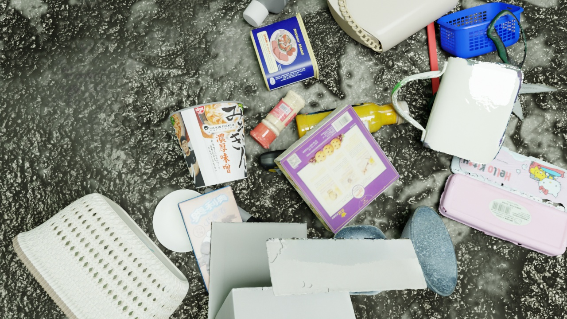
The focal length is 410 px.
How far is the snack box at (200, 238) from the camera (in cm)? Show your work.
Endpoints: (178, 203), (207, 289)
Physical size ≈ 14.7 cm
Size in the image = √((207 - 178)² + (289 - 203)²) = 91 px
Distance from the camera = focal length · physical size / size in the image = 410 · 14.7 / 91 = 66.2 cm
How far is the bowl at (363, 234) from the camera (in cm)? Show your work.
Endpoints: (359, 224), (359, 295)
Physical size ≈ 11.2 cm
Size in the image = 295 - 224 = 71 px
Distance from the camera = focal length · physical size / size in the image = 410 · 11.2 / 71 = 64.7 cm
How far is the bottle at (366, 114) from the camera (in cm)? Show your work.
Endpoints: (296, 121), (409, 114)
Physical size ≈ 19.2 cm
Size in the image = √((409 - 296)² + (121 - 114)²) = 113 px
Distance from the camera = focal length · physical size / size in the image = 410 · 19.2 / 113 = 69.7 cm
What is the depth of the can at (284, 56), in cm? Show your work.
Endpoints: (273, 23), (293, 83)
Physical size ≈ 11.2 cm
Size in the image = √((293 - 273)² + (83 - 23)²) = 63 px
Distance from the camera = focal length · physical size / size in the image = 410 · 11.2 / 63 = 72.9 cm
